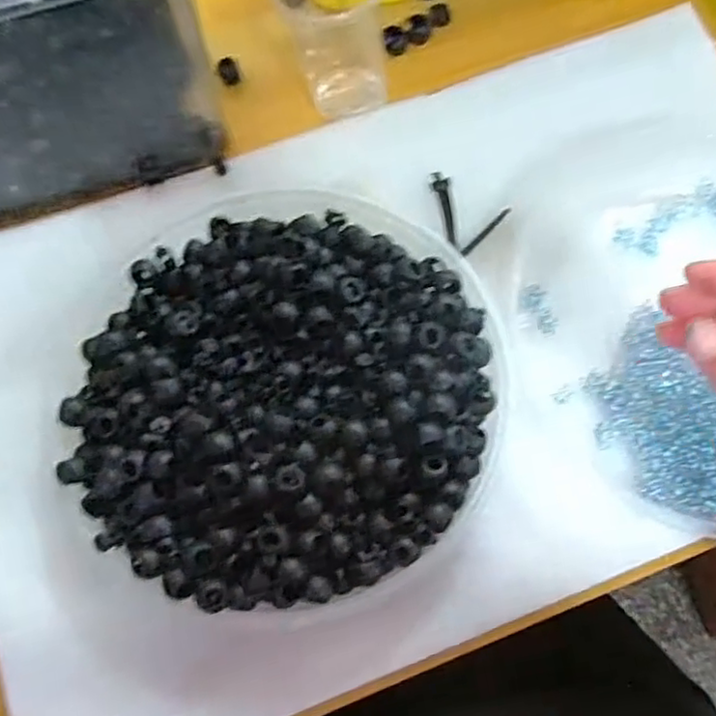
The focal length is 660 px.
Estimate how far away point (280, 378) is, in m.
0.313
